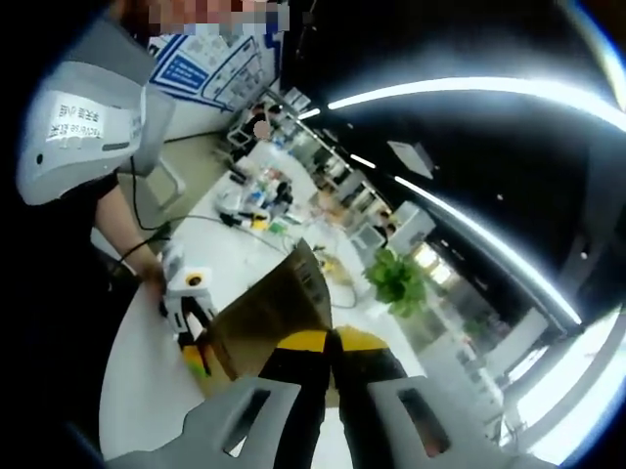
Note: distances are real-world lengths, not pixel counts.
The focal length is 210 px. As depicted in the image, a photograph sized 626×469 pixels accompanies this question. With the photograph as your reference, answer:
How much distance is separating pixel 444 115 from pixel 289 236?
2.669 metres

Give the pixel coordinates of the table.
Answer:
[146,370]

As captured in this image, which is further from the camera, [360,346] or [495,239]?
[495,239]

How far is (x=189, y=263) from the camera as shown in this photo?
242mm

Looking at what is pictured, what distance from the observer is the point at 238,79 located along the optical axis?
288.3 cm

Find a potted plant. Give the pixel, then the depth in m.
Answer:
(393, 282), 0.852 m

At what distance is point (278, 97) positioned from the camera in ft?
15.126

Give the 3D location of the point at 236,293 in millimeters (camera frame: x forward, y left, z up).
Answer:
(466, 231, -147)

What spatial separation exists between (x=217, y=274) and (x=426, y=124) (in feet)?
11.160

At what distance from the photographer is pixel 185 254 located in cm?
25.2

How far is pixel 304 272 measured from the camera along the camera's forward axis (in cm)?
12.0

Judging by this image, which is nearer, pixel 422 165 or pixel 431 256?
pixel 422 165

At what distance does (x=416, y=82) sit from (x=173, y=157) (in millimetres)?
3291

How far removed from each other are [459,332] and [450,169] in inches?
113.23

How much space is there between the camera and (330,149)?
18.432 feet

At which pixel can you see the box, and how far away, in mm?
[269, 312], 133 mm

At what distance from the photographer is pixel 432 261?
5144mm

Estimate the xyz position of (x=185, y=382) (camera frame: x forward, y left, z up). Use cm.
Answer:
(20.4, 22.8, -23.6)

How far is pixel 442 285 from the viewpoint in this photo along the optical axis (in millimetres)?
4809

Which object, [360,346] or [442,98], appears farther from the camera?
[442,98]
